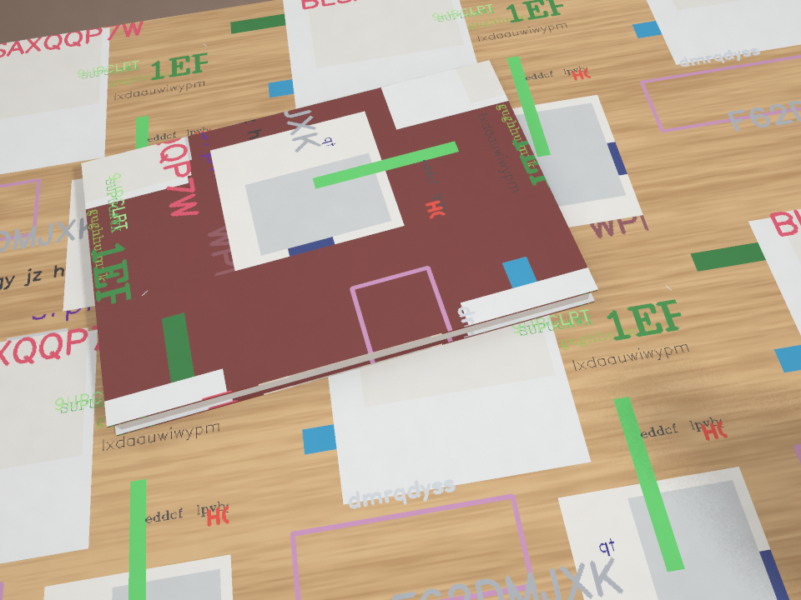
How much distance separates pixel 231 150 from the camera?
1.074ft

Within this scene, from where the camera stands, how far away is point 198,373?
0.278 meters

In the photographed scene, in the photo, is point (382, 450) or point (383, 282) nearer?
point (382, 450)

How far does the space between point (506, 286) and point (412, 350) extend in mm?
41

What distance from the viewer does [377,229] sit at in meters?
0.303

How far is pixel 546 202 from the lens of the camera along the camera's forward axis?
30.4 cm

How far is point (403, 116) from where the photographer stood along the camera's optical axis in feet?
1.084

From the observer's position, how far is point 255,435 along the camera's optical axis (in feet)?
0.902

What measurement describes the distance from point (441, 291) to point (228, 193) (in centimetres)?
9.6

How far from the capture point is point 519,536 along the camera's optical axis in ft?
0.829

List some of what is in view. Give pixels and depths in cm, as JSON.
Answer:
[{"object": "book", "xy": [319, 245], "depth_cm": 30.1}]

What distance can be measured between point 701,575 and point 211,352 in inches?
6.91

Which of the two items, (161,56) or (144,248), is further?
(161,56)

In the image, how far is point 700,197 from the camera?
1.024ft

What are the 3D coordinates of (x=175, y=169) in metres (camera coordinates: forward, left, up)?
(0.324, 0.091, 0.053)

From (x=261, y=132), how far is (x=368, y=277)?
8.6 cm

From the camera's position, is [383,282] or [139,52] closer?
[383,282]

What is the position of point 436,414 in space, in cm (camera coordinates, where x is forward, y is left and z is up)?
(27.5, -1.2, -3.9)
